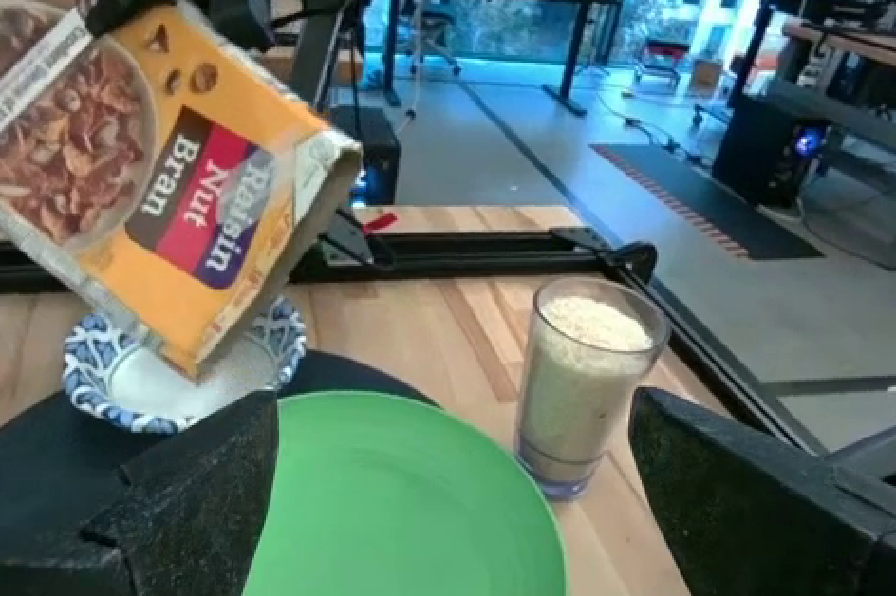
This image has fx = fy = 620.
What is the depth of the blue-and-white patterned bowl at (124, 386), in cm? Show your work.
Real span ≈ 16.6 cm
Edges: (62, 379), (299, 360)
Span in the image = sqrt((299 - 62)^2 + (379 - 360)^2) = 238 px
Distance = focal length * real span / span in the image = 620 * 16.6 / 238 = 43.2 cm
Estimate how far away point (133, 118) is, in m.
0.426
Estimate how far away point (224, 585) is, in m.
0.083
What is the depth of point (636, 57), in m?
4.688
